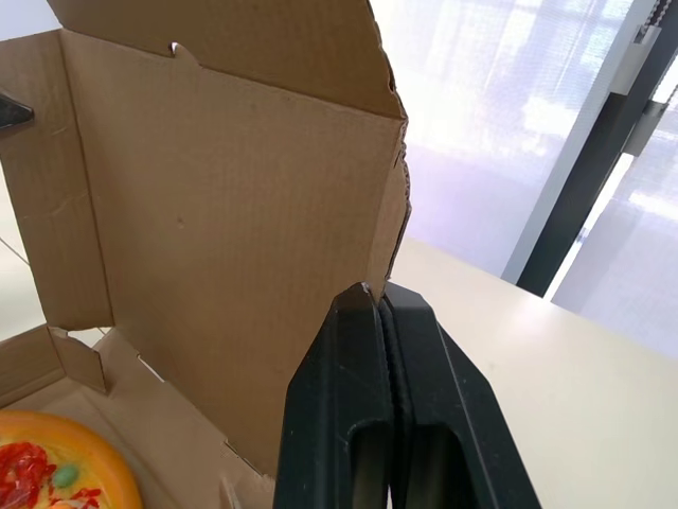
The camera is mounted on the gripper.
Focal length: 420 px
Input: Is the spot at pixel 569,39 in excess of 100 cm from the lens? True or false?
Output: False.
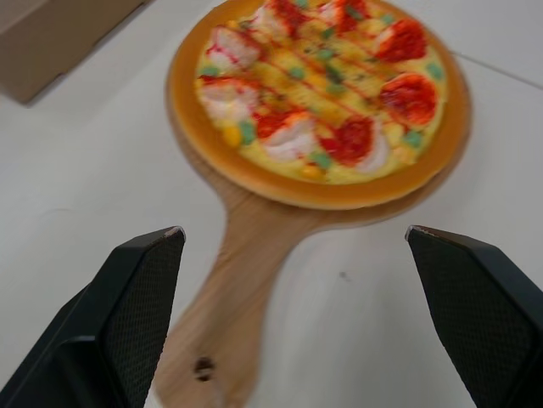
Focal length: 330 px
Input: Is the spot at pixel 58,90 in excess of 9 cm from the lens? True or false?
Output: True.
